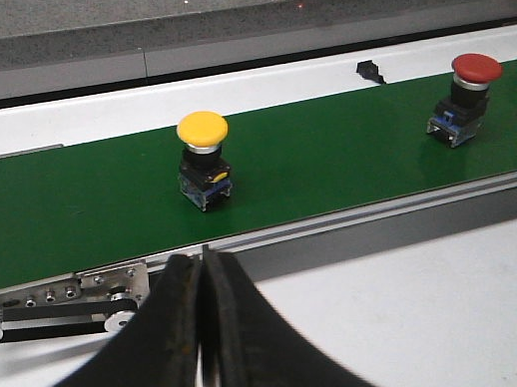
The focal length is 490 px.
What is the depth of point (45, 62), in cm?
60.4
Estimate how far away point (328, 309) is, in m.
0.41
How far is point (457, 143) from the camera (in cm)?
43.9
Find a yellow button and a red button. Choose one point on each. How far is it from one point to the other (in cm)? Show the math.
Yellow button: at (203, 128), depth ≈ 36.1 cm
Red button: at (475, 68), depth ≈ 40.3 cm
Difference in the image plane ≈ 22.9 cm
Depth difference = 40.3 - 36.1 = 4.2 cm
Straight-line distance = sqrt(difference in the image plane^2 + depth difference^2) = sqrt(22.9^2 + 4.2^2) = 23.3 cm
